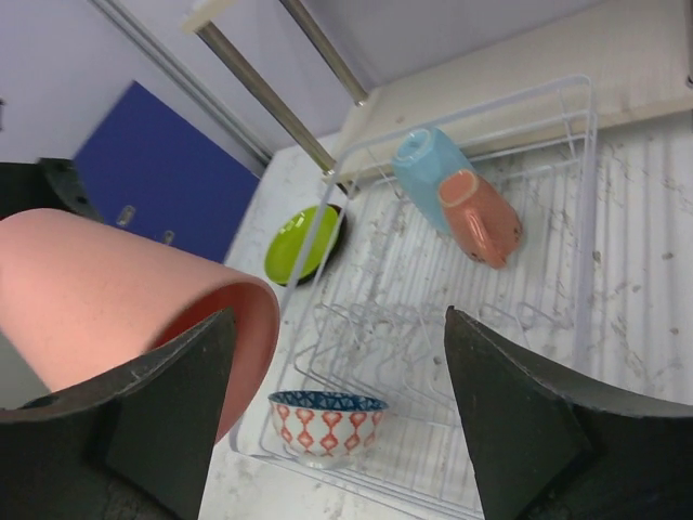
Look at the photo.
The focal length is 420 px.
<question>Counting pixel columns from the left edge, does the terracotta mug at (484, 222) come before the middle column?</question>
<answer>No</answer>
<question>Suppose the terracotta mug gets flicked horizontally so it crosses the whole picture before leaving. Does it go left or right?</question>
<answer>Left</answer>
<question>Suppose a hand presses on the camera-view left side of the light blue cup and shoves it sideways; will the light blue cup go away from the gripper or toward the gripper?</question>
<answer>Away from the gripper</answer>
